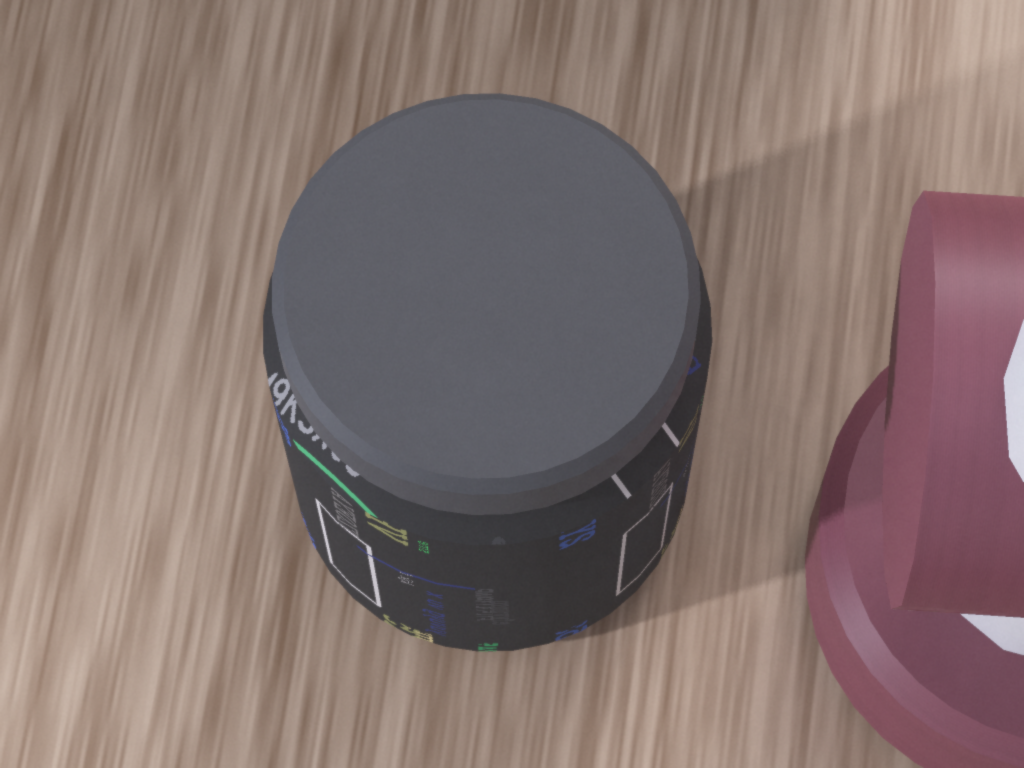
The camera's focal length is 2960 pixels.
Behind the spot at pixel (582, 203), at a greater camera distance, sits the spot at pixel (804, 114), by 4.4 in.
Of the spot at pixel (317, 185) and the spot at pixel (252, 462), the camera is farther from the spot at pixel (252, 462).
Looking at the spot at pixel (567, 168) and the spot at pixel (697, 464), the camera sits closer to the spot at pixel (567, 168).
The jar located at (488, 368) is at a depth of 18.0 in.
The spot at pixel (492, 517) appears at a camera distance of 18.4 in.
